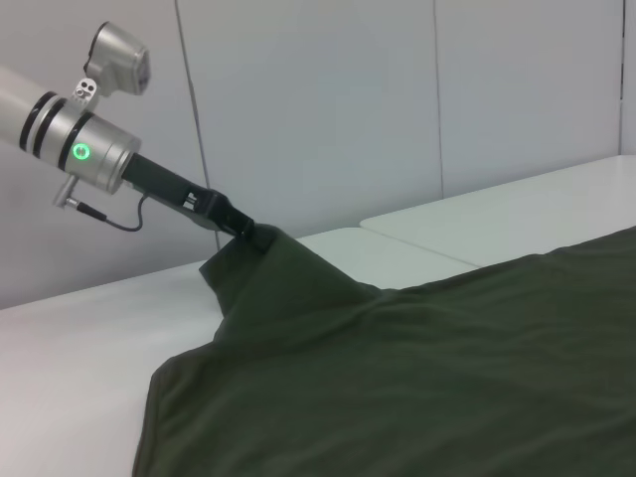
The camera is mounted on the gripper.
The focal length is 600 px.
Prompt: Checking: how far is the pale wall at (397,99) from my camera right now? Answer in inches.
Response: 35.8 inches from the camera.

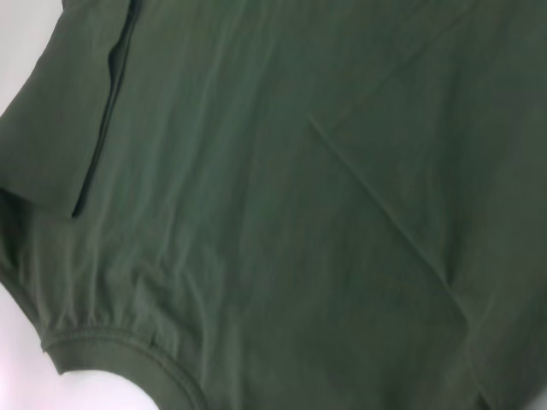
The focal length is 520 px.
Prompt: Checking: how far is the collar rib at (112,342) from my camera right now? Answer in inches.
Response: 13.1 inches from the camera.

